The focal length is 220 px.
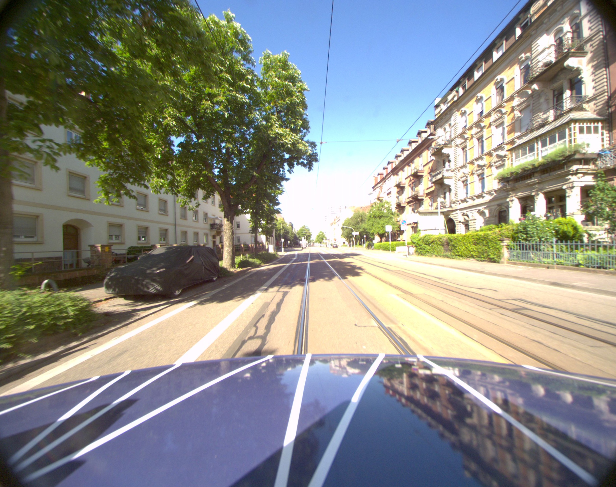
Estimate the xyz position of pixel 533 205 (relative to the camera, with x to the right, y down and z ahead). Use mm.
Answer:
(16596, -2990, 16023)

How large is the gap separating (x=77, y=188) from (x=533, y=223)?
27713 mm

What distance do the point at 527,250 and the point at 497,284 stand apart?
6.43 m

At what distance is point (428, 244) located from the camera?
1993 cm

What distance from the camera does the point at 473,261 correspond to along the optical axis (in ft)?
47.6

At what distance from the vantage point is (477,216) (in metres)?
22.0

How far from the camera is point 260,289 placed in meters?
8.27

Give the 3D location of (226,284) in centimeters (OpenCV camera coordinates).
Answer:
(-389, 178, 1016)

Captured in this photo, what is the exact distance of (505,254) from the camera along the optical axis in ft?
39.7

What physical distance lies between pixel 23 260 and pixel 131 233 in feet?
23.5

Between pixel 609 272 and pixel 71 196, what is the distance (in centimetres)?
2753

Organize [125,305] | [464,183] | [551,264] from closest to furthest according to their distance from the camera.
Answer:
[125,305], [551,264], [464,183]

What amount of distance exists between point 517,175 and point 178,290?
21.2 m

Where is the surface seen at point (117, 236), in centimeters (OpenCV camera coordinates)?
(-1517, -72, 1709)

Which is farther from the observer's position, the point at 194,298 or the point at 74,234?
the point at 74,234

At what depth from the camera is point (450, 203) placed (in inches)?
1034

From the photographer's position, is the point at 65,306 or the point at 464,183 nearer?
the point at 65,306

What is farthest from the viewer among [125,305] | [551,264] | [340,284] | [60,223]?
[60,223]

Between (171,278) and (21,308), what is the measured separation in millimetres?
3025

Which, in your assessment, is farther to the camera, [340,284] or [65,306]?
[340,284]

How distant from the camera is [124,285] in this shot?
19.9 ft

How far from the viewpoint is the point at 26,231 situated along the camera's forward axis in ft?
38.1

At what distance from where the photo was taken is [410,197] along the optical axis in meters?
36.5
